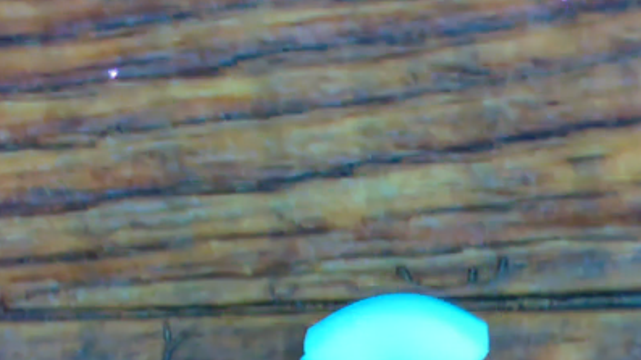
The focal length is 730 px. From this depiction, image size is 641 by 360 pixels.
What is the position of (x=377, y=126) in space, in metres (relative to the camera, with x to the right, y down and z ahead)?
(0.022, -0.021, 0.282)

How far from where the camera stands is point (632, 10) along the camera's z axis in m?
0.268

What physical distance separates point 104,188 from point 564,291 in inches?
7.23

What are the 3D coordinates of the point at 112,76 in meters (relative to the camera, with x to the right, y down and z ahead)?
(-0.080, -0.040, 0.298)

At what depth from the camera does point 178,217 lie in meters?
0.294

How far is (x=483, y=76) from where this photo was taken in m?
0.276

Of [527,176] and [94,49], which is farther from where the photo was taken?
[94,49]

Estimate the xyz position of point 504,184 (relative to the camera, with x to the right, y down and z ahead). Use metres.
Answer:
(0.071, 0.002, 0.275)

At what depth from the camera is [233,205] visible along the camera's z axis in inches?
11.44

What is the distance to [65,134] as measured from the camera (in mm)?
301

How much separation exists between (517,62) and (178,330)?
0.168 meters

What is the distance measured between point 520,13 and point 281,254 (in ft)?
0.429

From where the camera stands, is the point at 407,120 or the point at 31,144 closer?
the point at 407,120

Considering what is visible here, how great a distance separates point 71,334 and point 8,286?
31mm

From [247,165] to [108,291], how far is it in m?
0.074

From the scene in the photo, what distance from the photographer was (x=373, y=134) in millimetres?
283

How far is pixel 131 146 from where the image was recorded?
11.67 inches

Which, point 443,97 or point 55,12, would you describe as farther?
point 55,12

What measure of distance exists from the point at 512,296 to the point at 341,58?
4.46 inches

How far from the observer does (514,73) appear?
27.5cm

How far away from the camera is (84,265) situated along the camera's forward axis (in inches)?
11.78
